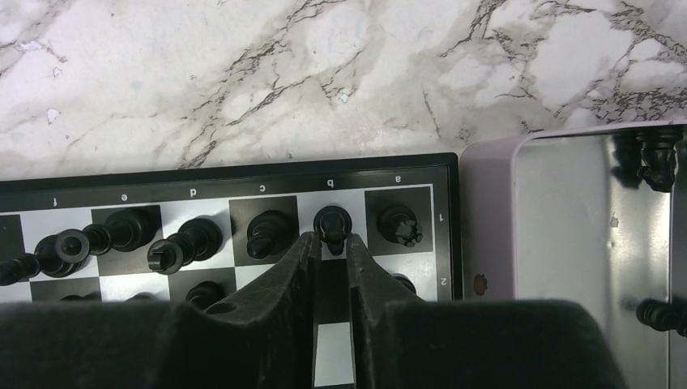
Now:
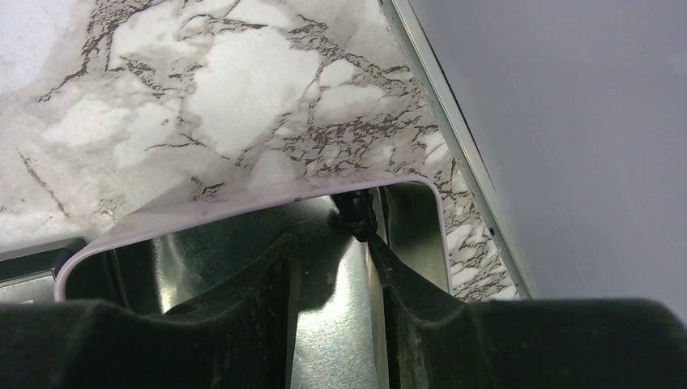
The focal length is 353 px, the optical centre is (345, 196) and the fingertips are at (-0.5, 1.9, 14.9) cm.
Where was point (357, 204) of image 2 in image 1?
[660, 157]
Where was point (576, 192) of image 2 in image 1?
out of view
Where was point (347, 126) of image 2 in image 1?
[646, 94]
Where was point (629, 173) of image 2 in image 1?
out of view
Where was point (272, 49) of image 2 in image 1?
[596, 28]
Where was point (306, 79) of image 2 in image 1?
[619, 53]
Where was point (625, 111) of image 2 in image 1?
out of view
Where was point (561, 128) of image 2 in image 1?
out of view
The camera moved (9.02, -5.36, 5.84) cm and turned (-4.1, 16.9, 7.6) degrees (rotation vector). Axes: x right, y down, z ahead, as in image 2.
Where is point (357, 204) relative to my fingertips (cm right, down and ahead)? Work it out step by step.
Match in image 1: (660, 157)
Lens distortion: small
Corrected for the turn = (660, 157) rotated by (4.1, -16.9, -7.6) degrees = (504, 112)
Shift in x = 504 − 357 = 147 px
Pixels from centre = 504 − 345 = 159 px
Depth = (focal length × move right − pixels from centre × move ahead) ÷ shift = (353 × 9.02 − 159 × 5.84) ÷ 147 = (3184.06 − 928.56) ÷ 147 = 2255.5 ÷ 147 = 15.3 cm
Right of the camera = (x − centre x) × depth ÷ focal length = (357 − 345) × 15.3 ÷ 353 = 0.5 cm
Down from the camera = (y − centre y) × depth ÷ focal length = (204 − 196) × 15.3 ÷ 353 = 0.3 cm
From the fingertips = (right, down, depth) − fingertips = (0.5, 0.3, 15.3) − (-0.5, 1.9, 14.9) = (1.0, -1.6, 0.4) cm
Between the fingers? maybe
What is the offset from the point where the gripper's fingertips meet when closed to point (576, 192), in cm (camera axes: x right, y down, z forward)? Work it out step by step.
Match in image 1: out of view, so can't triangulate
Depth by eye ≈ 19.4 cm
Right of the camera ≈ 12.9 cm
Down from the camera ≈ -0.2 cm
From the fingertips = (right, down, depth) − fingertips = (12.9, -0.2, 19.4) − (-0.5, 1.9, 14.9) = (13.4, -2.1, 4.5) cm
Between the fingers? no
